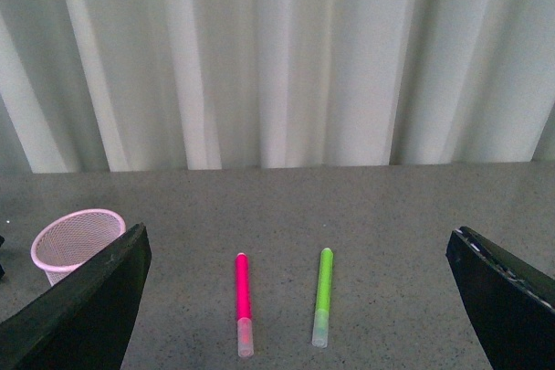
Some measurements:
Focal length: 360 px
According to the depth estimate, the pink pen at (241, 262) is 18.2 inches from the camera.
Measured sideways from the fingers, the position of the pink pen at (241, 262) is 1.4 inches left.
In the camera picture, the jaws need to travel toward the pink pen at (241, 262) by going down.
